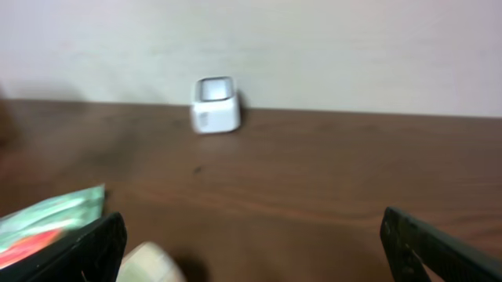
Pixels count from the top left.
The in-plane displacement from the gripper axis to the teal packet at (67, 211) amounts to 23 cm to the left and 14 cm down.
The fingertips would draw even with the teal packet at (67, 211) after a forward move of 18 cm.
